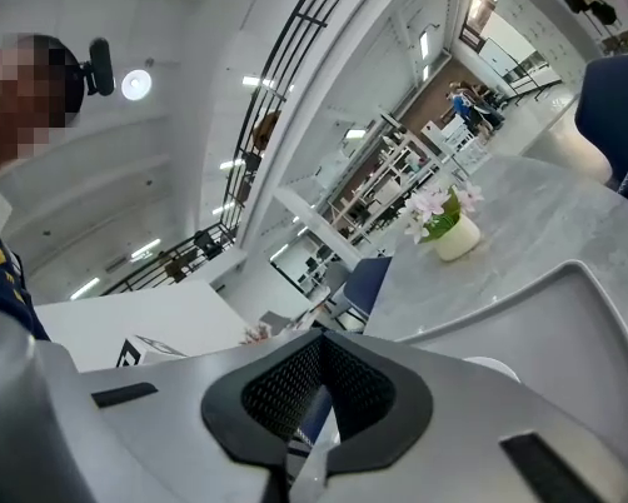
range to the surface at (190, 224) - 6.46 m
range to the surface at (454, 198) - 0.38 m
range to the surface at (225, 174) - 5.91 m
